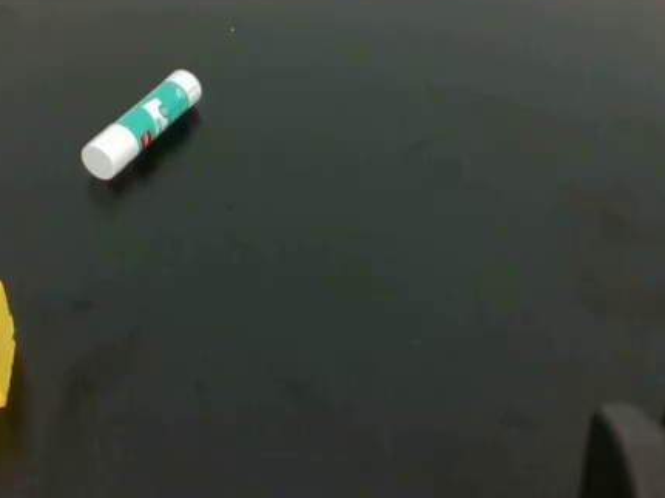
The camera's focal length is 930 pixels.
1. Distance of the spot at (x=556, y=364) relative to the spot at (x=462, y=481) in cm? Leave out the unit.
6.8
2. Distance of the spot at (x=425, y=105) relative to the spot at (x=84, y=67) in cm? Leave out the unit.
18.1
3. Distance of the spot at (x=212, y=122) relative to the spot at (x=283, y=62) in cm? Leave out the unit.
6.7
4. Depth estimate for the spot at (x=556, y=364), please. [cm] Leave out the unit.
36.6
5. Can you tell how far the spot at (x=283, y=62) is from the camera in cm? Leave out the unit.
50.2
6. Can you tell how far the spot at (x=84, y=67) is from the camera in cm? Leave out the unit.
48.5
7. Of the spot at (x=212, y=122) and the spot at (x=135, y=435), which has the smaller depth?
spot at (x=135, y=435)
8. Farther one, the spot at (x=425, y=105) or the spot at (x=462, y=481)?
spot at (x=425, y=105)
